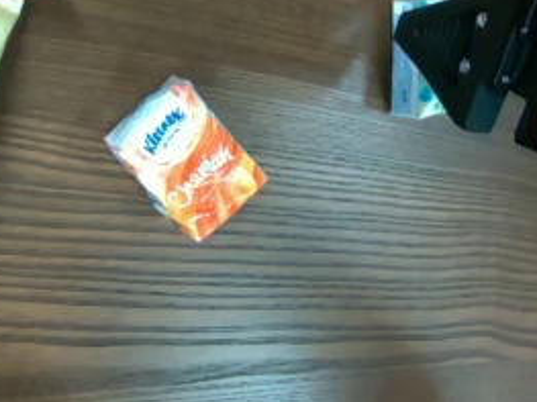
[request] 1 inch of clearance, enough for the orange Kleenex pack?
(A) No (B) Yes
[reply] (A)
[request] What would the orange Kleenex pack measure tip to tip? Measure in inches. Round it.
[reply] 3 inches
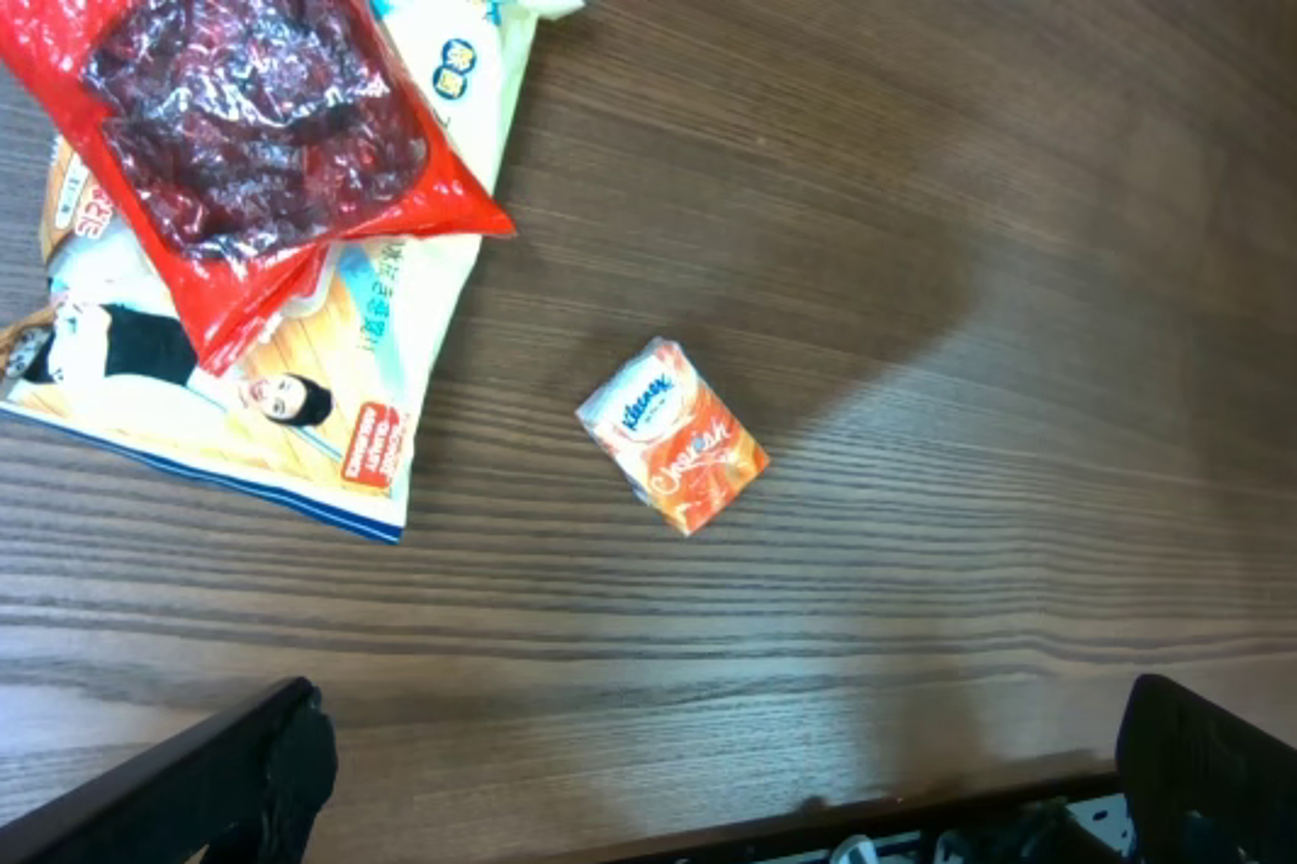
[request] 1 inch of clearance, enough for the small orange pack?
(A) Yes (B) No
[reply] (B)
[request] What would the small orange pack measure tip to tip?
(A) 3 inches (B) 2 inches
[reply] (A)
